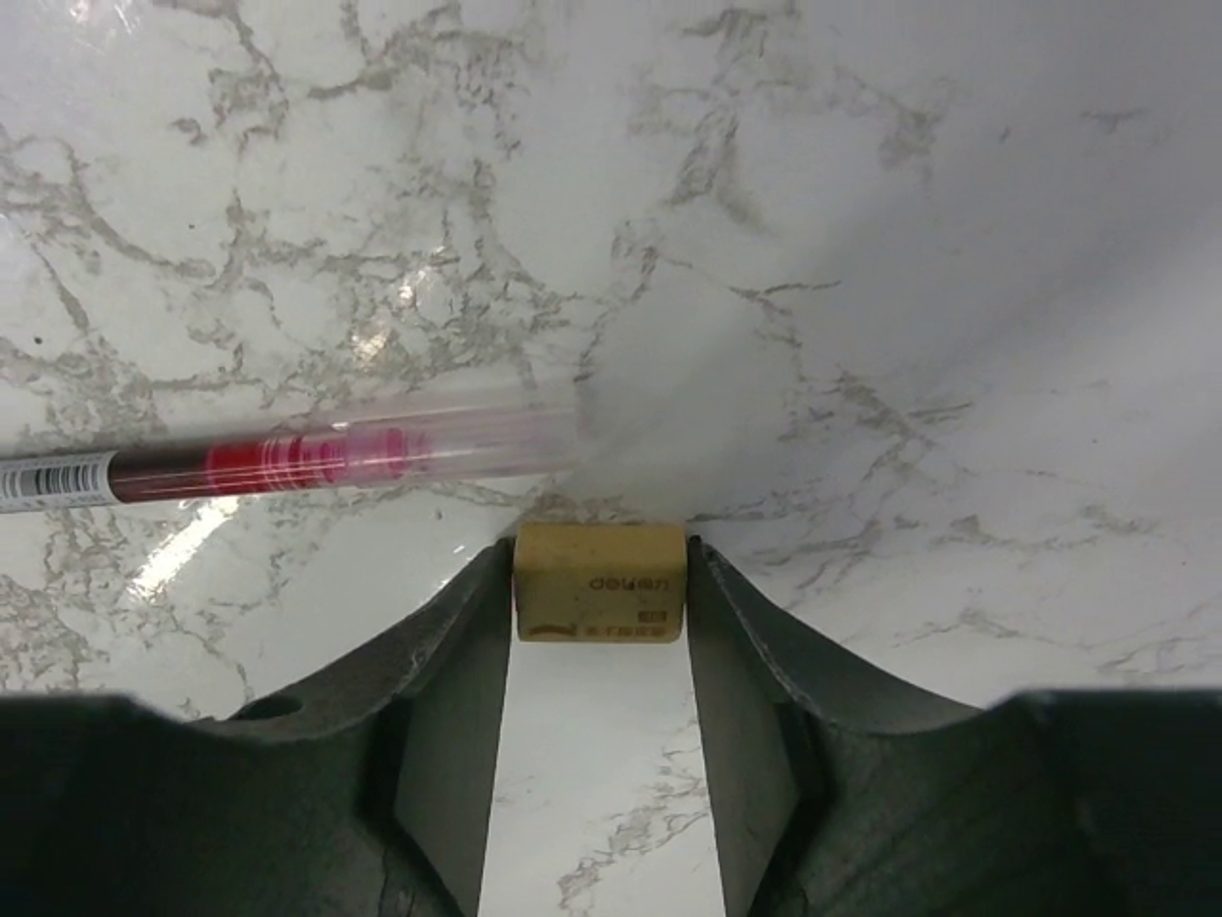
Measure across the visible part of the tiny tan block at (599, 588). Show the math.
Physical span: about 2.3 cm
Edge pixels: (599, 640), (601, 524)
Span in the image = sqrt((601 - 599)^2 + (640 - 524)^2) = 116 px
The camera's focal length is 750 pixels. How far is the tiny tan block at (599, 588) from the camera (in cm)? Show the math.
Distance = focal length * physical span / span in the image = 750 * 2.3 / 116 = 14.9 cm
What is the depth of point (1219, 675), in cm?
17.3
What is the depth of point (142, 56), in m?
0.099
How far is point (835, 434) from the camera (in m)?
0.134
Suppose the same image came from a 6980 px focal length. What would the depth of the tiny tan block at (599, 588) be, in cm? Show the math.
Distance = focal length * physical span / span in the image = 6980 * 2.3 / 116 = 138.4 cm
